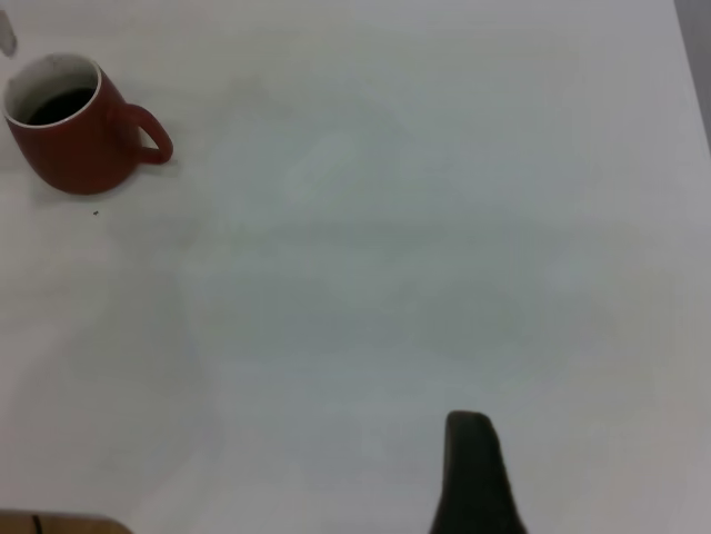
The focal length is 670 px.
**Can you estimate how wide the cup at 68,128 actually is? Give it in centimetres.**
8.8 cm

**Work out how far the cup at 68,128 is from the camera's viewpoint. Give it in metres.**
0.511 m

